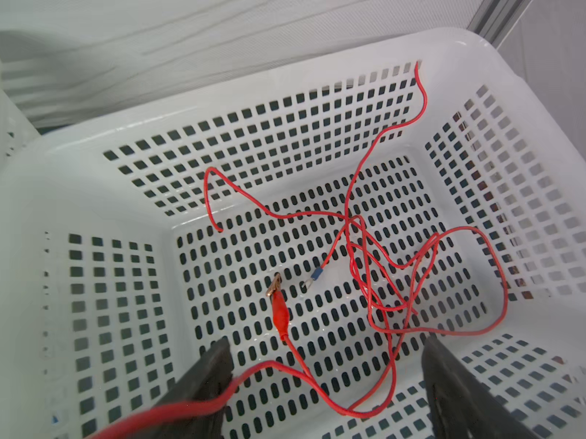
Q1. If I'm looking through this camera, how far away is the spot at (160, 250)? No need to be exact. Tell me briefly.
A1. The camera is separated from the spot at (160, 250) by 240 millimeters.

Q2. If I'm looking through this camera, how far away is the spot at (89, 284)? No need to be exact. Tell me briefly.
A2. The camera is separated from the spot at (89, 284) by 176 millimeters.

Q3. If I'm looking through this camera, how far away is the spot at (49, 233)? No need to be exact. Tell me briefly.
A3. The camera is separated from the spot at (49, 233) by 166 millimeters.

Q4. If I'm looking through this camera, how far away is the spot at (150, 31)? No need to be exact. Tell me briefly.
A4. The camera is separated from the spot at (150, 31) by 237 millimeters.

